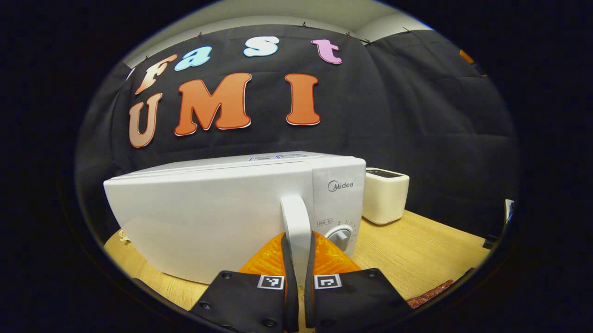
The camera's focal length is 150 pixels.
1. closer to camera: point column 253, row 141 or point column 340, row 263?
point column 340, row 263
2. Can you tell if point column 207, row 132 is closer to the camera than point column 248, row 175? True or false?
False.
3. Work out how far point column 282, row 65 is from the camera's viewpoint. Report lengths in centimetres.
55.9
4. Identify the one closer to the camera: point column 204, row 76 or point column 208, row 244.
point column 208, row 244
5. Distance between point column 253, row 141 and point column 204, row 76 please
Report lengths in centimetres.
47.9
